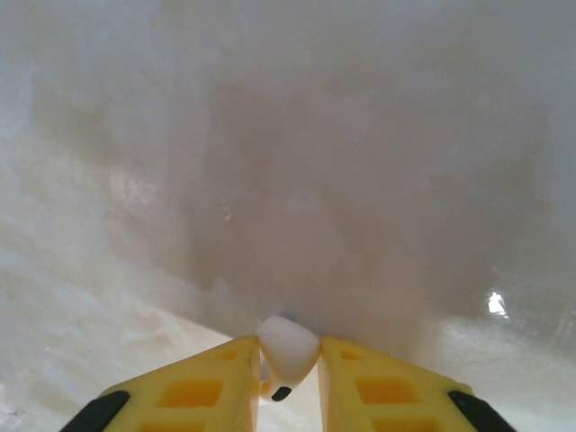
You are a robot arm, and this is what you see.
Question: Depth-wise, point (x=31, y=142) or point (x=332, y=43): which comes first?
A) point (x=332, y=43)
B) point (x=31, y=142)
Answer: A) point (x=332, y=43)

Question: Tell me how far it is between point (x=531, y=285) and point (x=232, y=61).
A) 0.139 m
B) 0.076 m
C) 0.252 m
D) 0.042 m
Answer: B) 0.076 m

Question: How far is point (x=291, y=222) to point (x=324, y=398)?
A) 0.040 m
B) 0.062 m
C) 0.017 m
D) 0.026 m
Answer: A) 0.040 m

